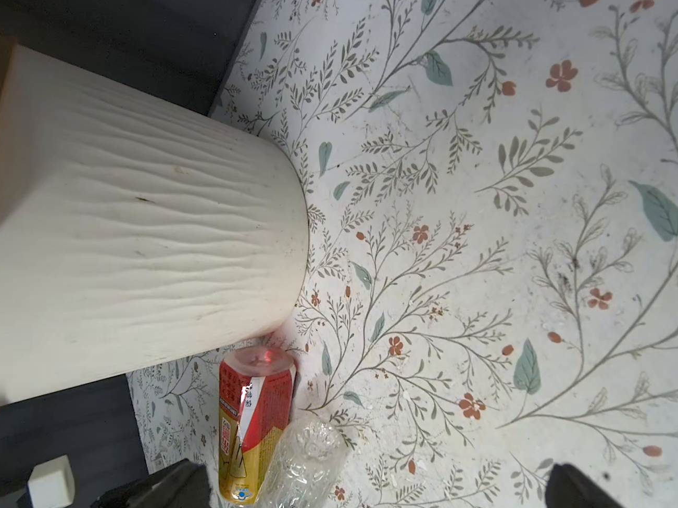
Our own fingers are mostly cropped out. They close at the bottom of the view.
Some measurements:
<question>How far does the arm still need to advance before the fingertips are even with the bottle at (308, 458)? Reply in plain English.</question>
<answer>It's 5.9 inches.</answer>
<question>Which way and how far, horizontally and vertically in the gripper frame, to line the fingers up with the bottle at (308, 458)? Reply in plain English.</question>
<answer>The alignment correction needed for the bottle at (308, 458) in the gripper's frame is 2.3 inches to the left and 7.1 inches down.</answer>
